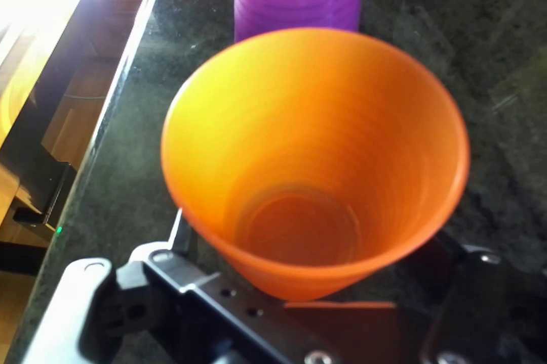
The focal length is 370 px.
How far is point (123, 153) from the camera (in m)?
0.206
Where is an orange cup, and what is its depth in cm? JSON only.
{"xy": [314, 152], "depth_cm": 15.7}
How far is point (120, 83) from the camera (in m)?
0.233
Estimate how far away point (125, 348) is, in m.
0.157
